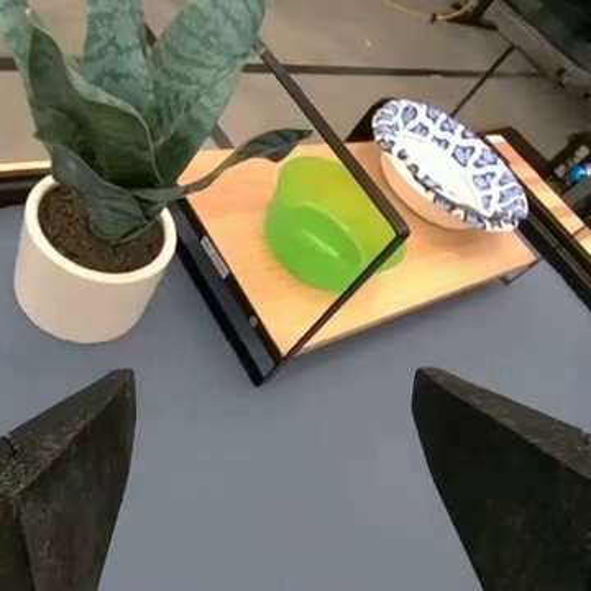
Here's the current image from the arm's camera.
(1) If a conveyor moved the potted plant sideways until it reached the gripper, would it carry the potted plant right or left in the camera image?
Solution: right
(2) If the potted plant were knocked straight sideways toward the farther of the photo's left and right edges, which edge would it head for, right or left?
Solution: right
